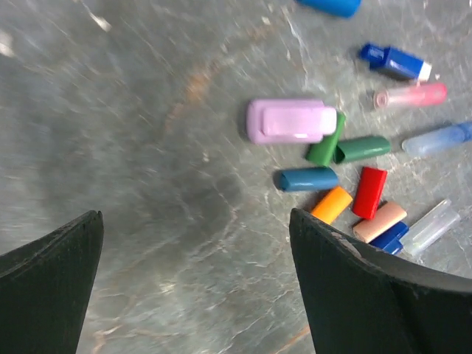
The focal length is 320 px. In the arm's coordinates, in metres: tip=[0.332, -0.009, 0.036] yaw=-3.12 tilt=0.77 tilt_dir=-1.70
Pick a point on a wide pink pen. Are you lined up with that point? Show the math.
Wide pink pen: at (419, 95)
Where the gripper would land, going straight down: (188, 204)
Gap right in the picture: about 0.132 m
Gap up in the picture: about 0.059 m
Picture right, in the arm's axes = (cos(yaw), sin(yaw)) = (cos(-3.12), sin(-3.12)) = (-1.000, -0.022)
Picture up, in the arm's axes = (-sin(yaw), cos(yaw)) = (0.022, -1.000)
Move = gap right * picture right + gap up * picture up = 0.132 * (-1.000, -0.022) + 0.059 * (0.022, -1.000) = (-0.131, -0.062) m
Target = tip + move = (0.332, -0.009) + (-0.131, -0.062) = (0.201, -0.071) m
Length of the move = sqrt((-0.131)^2 + (-0.062)^2) = 0.145 m
Lined up (within 0.02 m)? 0.145 >= 0.02, so no
